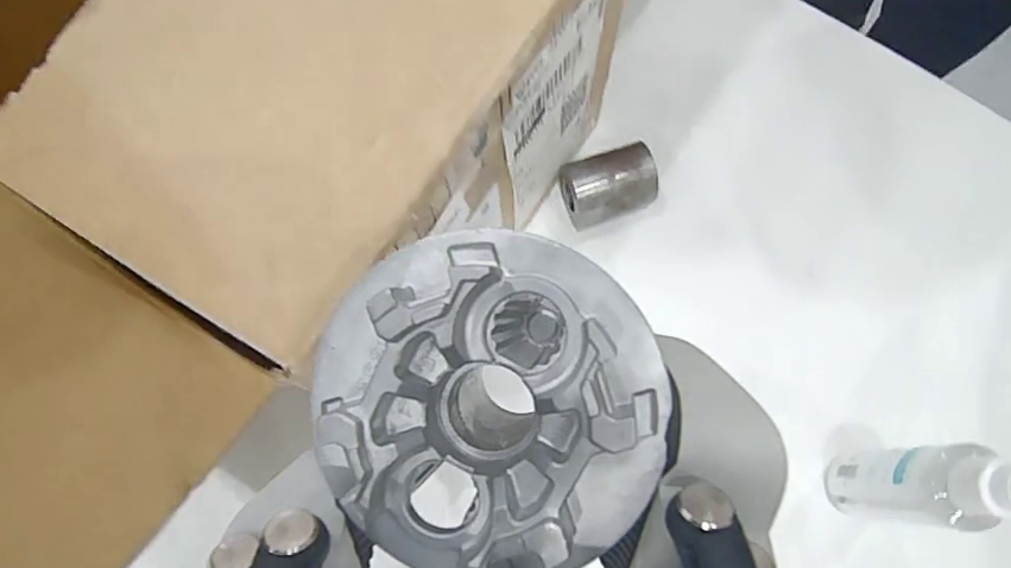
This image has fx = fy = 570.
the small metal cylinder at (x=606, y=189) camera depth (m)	0.33
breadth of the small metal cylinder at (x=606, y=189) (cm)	4
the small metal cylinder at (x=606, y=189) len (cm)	6
